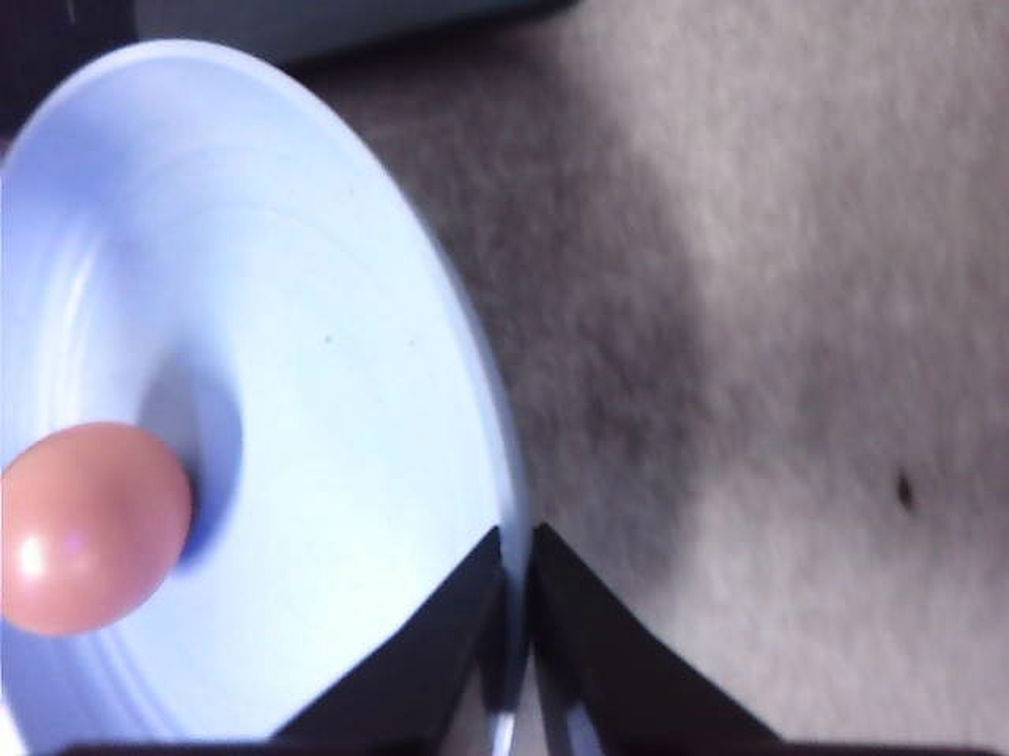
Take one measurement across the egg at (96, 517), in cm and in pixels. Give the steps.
Physical size ≈ 4.8 cm
Edge pixels: (96, 422), (96, 629)
Size in pixels = 629 - 422 = 207 px
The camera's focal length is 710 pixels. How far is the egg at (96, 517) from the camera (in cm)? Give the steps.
Distance from the camera = focal length * physical size / size in pixels = 710 * 4.8 / 207 = 16.5 cm
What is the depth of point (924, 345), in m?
0.119
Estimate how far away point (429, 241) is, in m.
0.108
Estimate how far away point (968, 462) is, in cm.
11.7
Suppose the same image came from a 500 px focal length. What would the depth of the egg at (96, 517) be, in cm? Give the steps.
Distance from the camera = focal length * physical size / size in pixels = 500 * 4.8 / 207 = 11.6 cm
